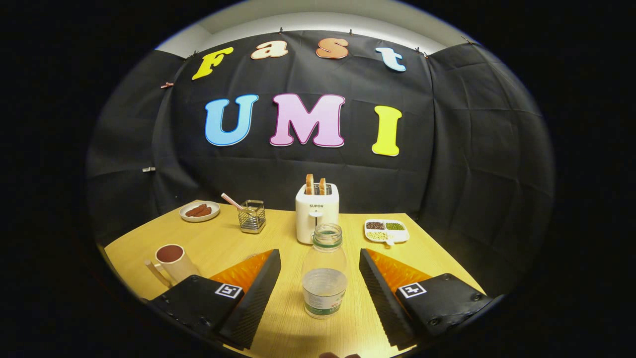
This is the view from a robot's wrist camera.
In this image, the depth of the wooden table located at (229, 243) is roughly 39.9cm.
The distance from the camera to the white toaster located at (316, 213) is 41.9cm.
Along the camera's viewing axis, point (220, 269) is 27.8cm out.
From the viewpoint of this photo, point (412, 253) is 38.0cm away.
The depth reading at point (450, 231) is 70.4cm.
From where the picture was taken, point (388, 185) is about 78.8cm away.
